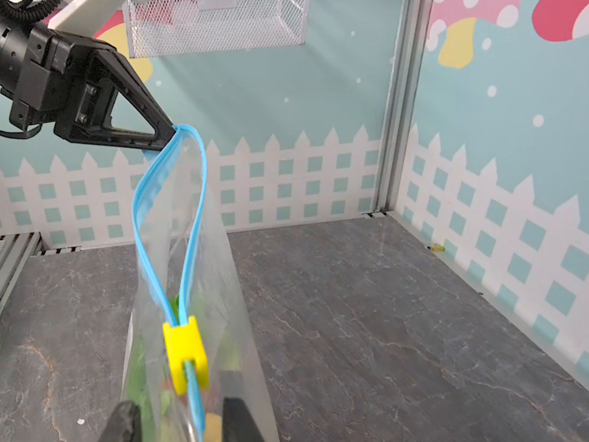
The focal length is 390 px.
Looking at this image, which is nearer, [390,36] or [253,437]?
[253,437]

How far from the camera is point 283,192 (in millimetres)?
841

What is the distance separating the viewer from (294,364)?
50.5 cm

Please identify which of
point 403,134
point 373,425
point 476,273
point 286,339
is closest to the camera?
point 373,425

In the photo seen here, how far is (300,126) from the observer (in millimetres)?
789

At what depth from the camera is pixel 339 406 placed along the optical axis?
1.526 feet

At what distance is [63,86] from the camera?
0.763 ft

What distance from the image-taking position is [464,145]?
71.8 centimetres

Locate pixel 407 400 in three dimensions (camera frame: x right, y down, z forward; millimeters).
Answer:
(114, 183, 485)

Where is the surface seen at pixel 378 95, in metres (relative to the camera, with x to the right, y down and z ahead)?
(0.149, -0.226, 0.814)

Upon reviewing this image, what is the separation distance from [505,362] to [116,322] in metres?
0.488

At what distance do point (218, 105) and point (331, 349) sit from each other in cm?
43.7

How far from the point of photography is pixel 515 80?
2.050 feet

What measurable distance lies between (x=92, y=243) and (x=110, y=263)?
151 mm

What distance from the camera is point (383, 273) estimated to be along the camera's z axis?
680 millimetres

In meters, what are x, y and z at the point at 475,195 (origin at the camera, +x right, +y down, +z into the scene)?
(0.265, -0.039, 0.709)

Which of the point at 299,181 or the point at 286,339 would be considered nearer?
the point at 286,339

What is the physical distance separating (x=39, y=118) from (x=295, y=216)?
66.8 centimetres

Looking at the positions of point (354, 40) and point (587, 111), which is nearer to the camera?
point (587, 111)

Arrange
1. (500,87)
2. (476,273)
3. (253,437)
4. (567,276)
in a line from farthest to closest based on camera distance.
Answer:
1. (476,273)
2. (500,87)
3. (567,276)
4. (253,437)

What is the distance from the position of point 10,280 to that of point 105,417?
332 millimetres

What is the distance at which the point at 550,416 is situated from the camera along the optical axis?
0.496m

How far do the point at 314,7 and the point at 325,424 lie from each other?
0.603 metres
